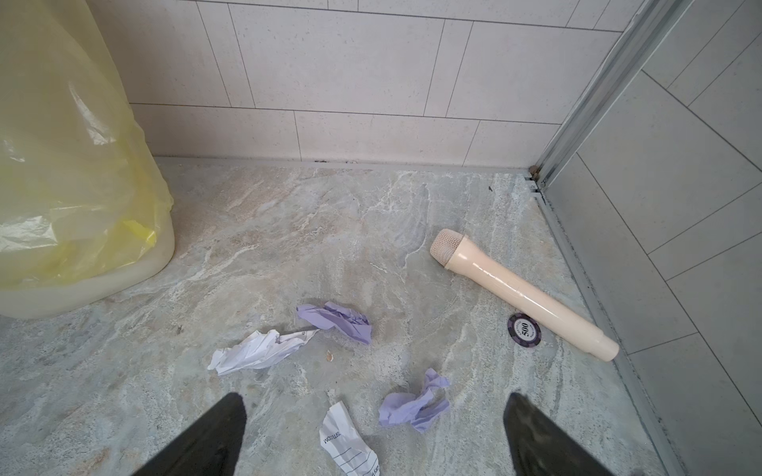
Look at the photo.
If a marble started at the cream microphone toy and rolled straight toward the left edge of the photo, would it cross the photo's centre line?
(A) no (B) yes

B

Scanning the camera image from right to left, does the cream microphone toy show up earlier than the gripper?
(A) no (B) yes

B

